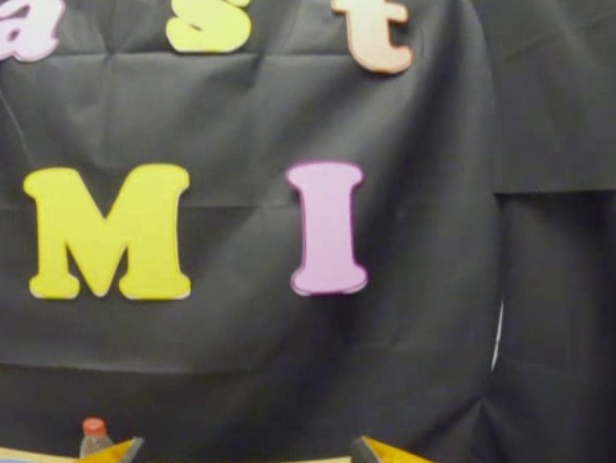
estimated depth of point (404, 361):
35.9 in
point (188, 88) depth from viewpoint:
32.9 in
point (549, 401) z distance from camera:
28.0 in
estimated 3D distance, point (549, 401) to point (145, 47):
48.1 in
